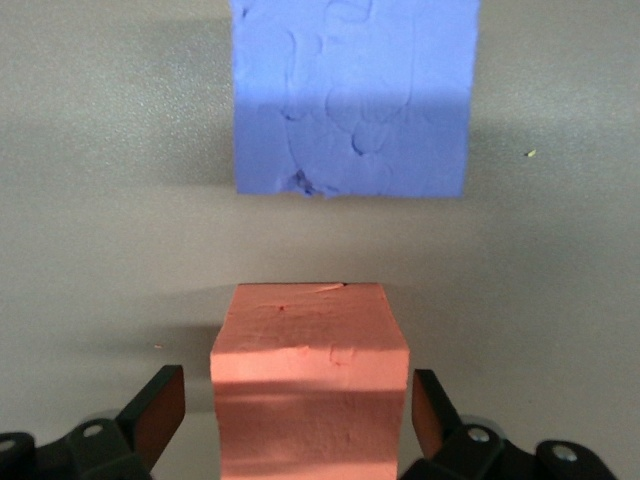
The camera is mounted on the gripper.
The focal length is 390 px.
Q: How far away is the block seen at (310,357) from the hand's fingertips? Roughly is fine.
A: The block seen at (310,357) is 5 centimetres away.
